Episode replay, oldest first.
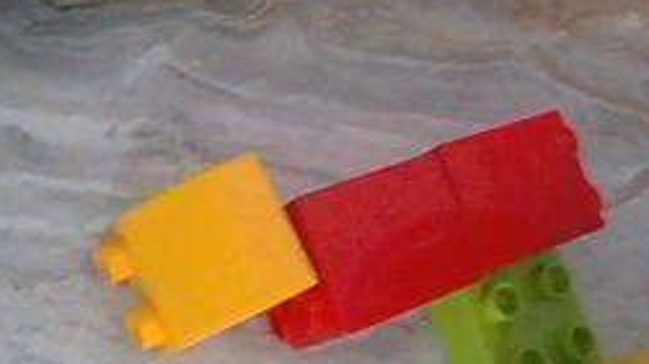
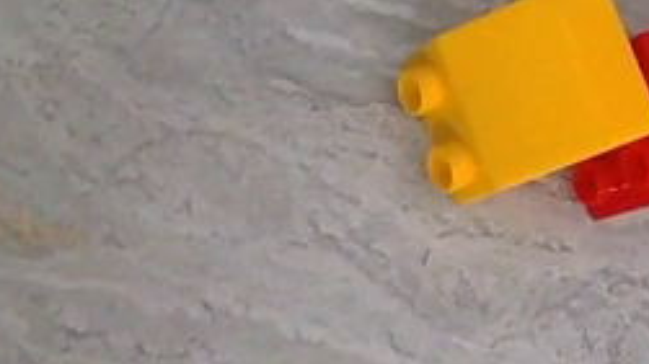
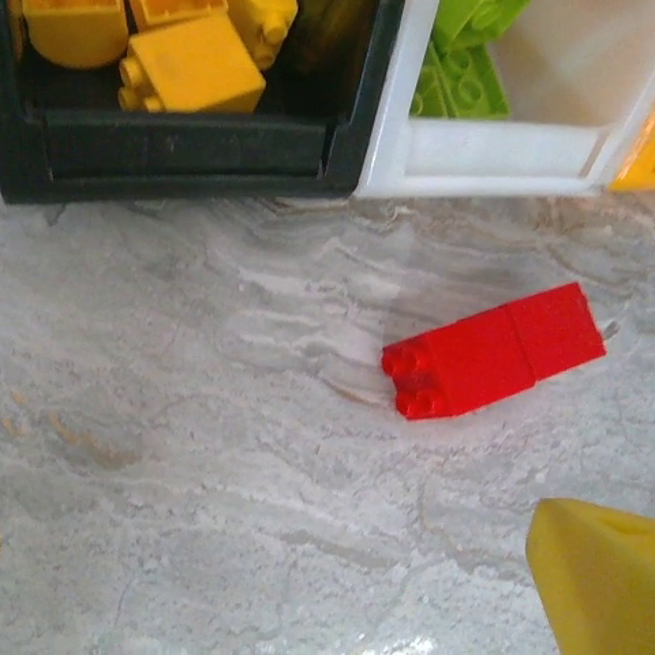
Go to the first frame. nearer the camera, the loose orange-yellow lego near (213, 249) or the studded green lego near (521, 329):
The loose orange-yellow lego.
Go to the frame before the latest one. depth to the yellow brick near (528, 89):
18 centimeters.
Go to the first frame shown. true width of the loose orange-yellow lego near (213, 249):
4 centimeters.
